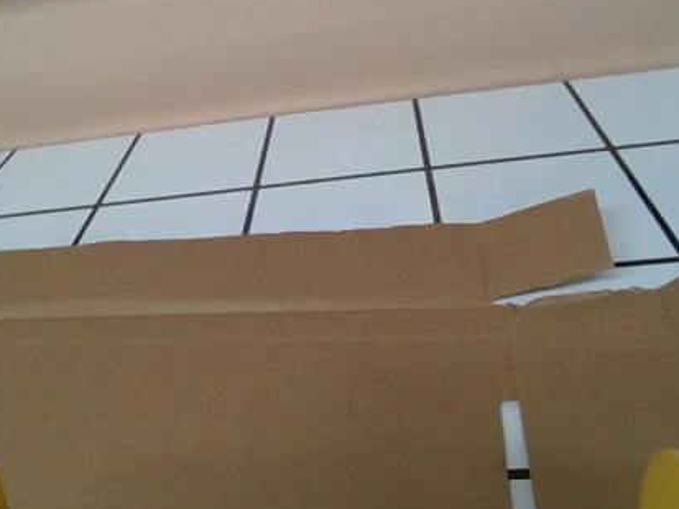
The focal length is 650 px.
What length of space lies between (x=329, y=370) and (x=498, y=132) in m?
0.209

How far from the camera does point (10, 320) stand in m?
0.309

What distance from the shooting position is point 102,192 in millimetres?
403

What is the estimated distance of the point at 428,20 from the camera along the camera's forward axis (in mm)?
458

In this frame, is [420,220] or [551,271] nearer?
[551,271]

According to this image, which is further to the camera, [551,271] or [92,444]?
[551,271]

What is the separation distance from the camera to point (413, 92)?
1.598 ft

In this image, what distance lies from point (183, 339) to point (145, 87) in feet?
0.897

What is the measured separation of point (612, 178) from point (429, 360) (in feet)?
0.519

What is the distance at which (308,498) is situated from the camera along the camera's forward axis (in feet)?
0.696

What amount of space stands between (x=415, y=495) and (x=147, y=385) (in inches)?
4.66

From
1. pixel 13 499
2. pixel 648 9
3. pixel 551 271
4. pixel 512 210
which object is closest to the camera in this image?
pixel 13 499

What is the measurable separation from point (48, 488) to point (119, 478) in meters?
0.026

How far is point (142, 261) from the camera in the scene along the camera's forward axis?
333 millimetres

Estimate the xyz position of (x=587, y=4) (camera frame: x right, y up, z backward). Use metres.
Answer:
(0.170, 0.172, -0.451)

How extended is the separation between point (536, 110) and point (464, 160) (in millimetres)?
73

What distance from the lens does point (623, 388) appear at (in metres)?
0.231

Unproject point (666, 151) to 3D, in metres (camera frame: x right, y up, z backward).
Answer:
(0.175, 0.055, -0.354)

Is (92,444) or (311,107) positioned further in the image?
(311,107)

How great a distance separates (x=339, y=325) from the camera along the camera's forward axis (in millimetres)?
277

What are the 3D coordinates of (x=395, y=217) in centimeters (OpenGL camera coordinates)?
(2.8, 1.9, -33.7)

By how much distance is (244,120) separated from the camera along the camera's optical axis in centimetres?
50.3

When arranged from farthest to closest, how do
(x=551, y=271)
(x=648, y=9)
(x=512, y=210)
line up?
1. (x=648, y=9)
2. (x=512, y=210)
3. (x=551, y=271)
